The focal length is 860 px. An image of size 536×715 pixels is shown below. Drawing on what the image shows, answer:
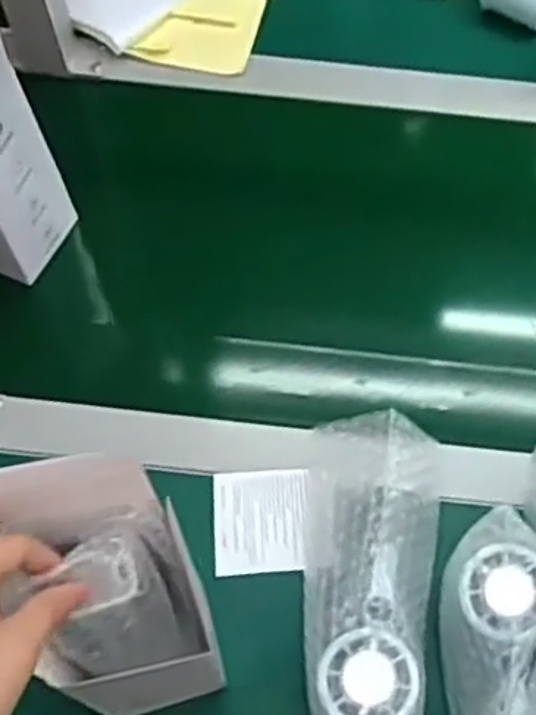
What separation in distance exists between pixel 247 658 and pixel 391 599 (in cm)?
10.7

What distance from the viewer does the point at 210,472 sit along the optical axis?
597 mm

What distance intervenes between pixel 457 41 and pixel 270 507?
1.605 ft

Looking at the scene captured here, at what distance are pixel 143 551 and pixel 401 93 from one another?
0.511 meters

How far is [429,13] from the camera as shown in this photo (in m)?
0.815

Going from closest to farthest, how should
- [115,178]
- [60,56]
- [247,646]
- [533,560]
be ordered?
[533,560], [247,646], [60,56], [115,178]

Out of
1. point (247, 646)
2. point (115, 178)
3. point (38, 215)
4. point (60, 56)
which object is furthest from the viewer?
point (115, 178)

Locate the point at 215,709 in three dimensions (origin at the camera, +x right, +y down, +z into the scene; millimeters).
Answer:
(-33, 219, 533)

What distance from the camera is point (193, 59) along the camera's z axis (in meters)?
0.767

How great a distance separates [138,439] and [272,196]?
59.2 centimetres

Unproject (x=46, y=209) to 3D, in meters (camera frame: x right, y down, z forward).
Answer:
(-0.163, -0.109, 0.655)

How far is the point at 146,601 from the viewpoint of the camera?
1.363ft

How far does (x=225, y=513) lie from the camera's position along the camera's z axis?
58.5 centimetres

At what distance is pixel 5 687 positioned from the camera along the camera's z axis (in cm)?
33.6

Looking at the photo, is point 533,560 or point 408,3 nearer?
point 533,560

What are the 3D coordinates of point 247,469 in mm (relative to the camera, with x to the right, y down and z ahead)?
(-14, 76, 589)

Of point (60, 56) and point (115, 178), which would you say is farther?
point (115, 178)

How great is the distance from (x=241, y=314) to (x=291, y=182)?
200mm

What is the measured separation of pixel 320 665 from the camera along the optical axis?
48.3 centimetres

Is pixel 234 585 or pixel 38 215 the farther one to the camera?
pixel 38 215

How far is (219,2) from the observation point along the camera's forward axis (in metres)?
0.789

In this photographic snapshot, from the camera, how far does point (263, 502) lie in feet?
1.933

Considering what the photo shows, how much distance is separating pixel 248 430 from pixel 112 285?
501mm
